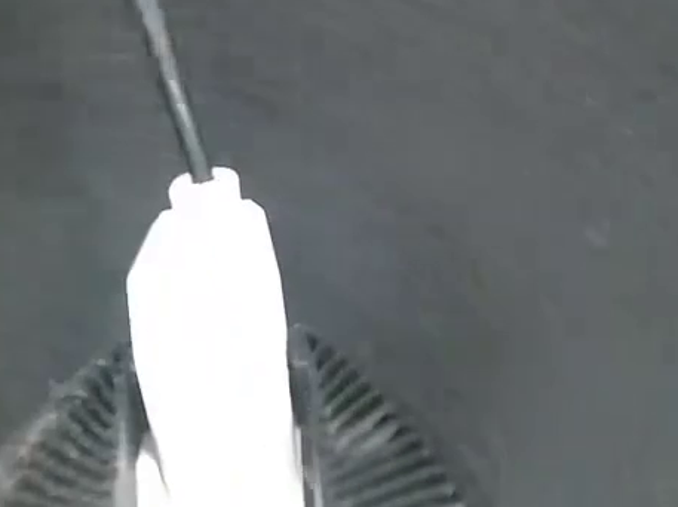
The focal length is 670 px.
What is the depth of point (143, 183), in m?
0.14
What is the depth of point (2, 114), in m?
0.13
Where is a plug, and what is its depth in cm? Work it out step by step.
Pixel: (206, 344)
Endpoints: (134, 359), (286, 352)
Apparent size = sqrt((286 - 134)**2 + (359 - 352)**2) = 152 px
Real size ~ 2.5 cm
Depth = focal length * real size / apparent size = 670 * 2.5 / 152 = 11.0 cm
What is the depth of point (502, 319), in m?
0.17
